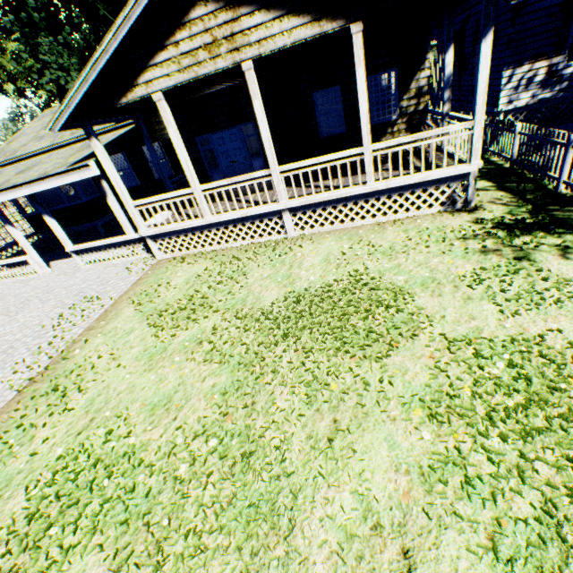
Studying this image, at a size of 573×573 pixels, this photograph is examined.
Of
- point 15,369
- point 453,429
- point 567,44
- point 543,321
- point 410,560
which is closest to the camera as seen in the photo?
point 410,560

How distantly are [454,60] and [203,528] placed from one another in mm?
22896

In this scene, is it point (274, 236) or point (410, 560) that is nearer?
point (410, 560)

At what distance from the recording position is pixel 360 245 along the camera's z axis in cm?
744

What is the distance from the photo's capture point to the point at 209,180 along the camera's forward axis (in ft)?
40.4

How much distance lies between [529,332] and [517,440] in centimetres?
175

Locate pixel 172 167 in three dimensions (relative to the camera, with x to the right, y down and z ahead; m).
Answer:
(-5.35, -5.56, 13.42)

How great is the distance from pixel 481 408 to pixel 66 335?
8.88 meters

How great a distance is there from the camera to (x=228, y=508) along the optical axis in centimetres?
315

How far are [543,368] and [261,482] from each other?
3.72 meters

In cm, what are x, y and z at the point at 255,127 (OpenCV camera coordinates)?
(-117, -604, 1089)

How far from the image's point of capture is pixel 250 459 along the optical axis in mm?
3537

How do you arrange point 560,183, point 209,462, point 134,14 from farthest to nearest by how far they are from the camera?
point 560,183 → point 134,14 → point 209,462

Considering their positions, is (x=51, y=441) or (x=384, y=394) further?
(x=51, y=441)

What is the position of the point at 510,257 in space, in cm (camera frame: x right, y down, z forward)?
(433, -56, 554)

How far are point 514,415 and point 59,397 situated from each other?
718 cm

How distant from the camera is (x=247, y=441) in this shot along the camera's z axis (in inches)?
147

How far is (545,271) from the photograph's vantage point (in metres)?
4.98

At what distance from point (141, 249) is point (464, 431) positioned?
11.0 meters

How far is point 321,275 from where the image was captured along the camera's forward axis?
6.70 metres

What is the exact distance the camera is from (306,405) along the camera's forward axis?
396cm

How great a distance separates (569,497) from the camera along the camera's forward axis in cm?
254

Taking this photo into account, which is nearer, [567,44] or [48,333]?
[48,333]
